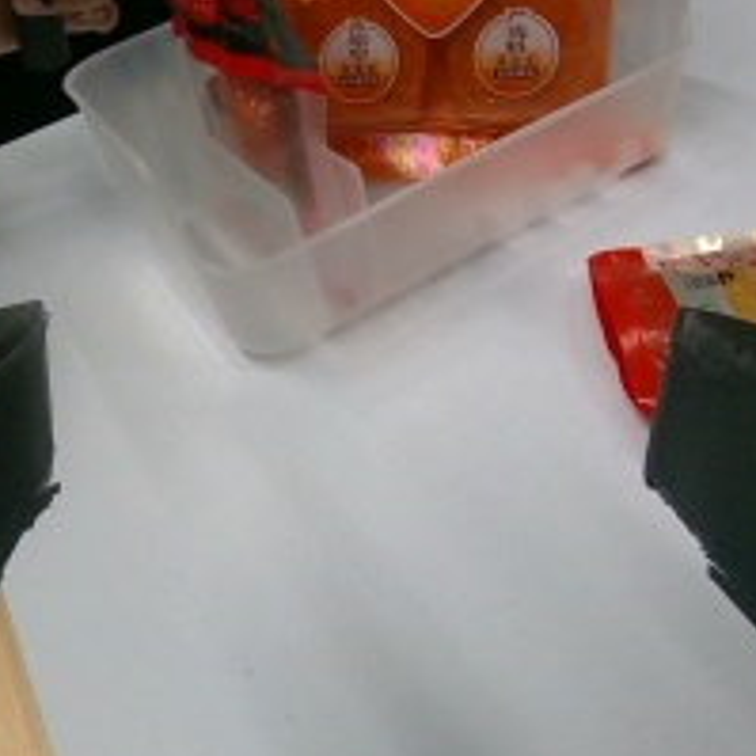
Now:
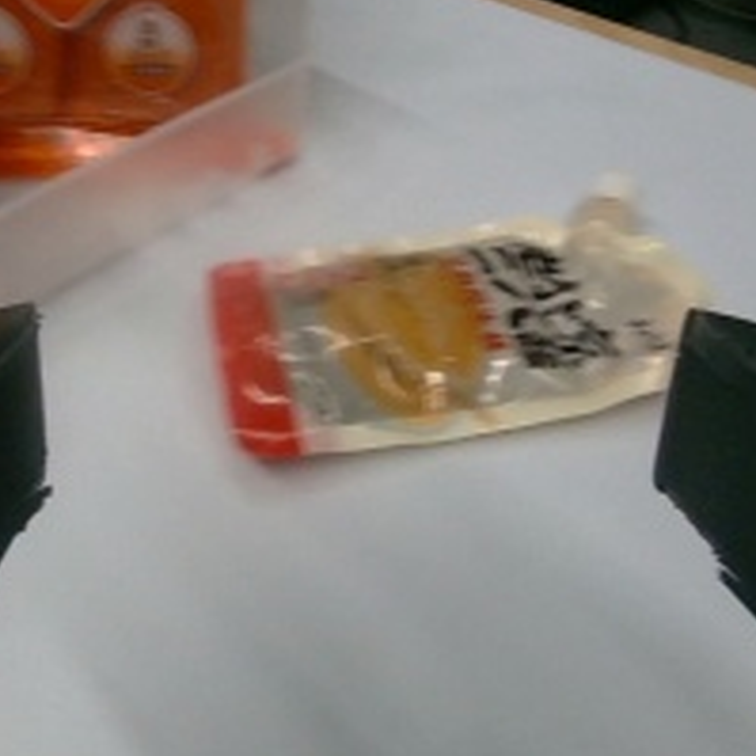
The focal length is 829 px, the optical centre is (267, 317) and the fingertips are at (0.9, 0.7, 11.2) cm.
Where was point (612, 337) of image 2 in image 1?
out of view
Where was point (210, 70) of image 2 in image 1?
[576, 70]
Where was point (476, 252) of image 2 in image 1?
out of view
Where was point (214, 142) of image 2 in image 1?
[580, 140]
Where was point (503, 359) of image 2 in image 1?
out of view
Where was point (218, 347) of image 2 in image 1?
[607, 328]
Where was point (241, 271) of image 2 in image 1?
[623, 259]
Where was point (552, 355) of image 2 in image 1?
out of view
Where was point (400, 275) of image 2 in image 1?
out of view
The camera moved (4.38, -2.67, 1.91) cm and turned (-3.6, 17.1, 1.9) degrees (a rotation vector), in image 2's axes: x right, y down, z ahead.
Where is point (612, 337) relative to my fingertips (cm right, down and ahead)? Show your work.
Same point in image 1: out of view, so can't triangulate
Estimated depth ≈ 26.6 cm
Right of the camera = (x - centre x) × depth / focal length = (612 - 267) × 26.6 / 829 = 11.1 cm
Down from the camera = (y - centre y) × depth / focal length = (337 - 317) × 26.6 / 829 = 0.6 cm
From the fingertips = (right, down, depth) - fingertips = (11.1, 0.6, 26.6) - (0.9, 0.7, 11.2) = (10.2, -0.1, 15.4) cm
Between the fingers? no
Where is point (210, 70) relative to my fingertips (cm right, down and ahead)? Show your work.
Same point in image 1: (576, 70)
Lens distortion: small
With the camera's turn undone = (576, 70) rotated by (3.6, -17.1, -1.9) degrees = (310, 23)
Disparity in x = 310 - 210 = 100 px
Pixels from centre = 310 - 267 = 43 px
Depth = (focal length × move right - pixels from centre × move ahead) / disparity = (829 × 4.38 - 43 × 1.91) / 100 = (3631.02 - 82.13) / 100 = 3548.89 / 100 = 35.5 cm
Right of the camera = (x - centre x) × depth / focal length = (210 - 267) × 35.5 / 829 = -2.4 cm
Down from the camera = (y - centre y) × depth / focal length = (70 - 317) × 35.5 / 829 = -10.6 cm
From the fingertips = (right, down, depth) - fingertips = (-2.4, -10.6, 35.5) - (0.9, 0.7, 11.2) = (-3.3, -11.3, 24.3) cm
Between the fingers? no
